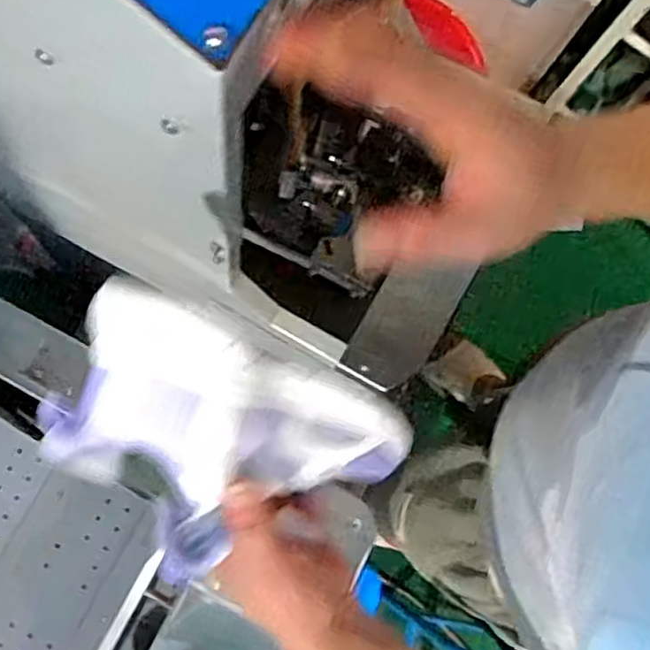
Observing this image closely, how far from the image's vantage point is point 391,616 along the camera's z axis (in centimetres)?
139.0

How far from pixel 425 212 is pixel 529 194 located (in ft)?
0.195

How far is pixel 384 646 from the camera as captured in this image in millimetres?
432

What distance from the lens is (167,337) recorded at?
37.6cm

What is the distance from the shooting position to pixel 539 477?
463 mm

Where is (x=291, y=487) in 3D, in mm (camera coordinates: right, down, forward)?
(-24, 105, 436)

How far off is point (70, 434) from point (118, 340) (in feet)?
0.188

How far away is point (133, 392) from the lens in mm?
368

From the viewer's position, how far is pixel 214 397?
0.390 m

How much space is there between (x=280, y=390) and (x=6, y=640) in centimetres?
57.3

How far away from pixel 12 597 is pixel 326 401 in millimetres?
555

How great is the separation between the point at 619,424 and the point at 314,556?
0.688ft

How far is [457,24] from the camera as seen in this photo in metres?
1.394

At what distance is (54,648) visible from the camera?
0.755m

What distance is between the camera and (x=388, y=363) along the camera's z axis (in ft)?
2.504

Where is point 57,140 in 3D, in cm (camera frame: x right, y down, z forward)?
(-23.5, -16.0, 58.3)

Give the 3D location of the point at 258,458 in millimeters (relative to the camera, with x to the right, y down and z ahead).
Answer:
(-43, 82, 414)
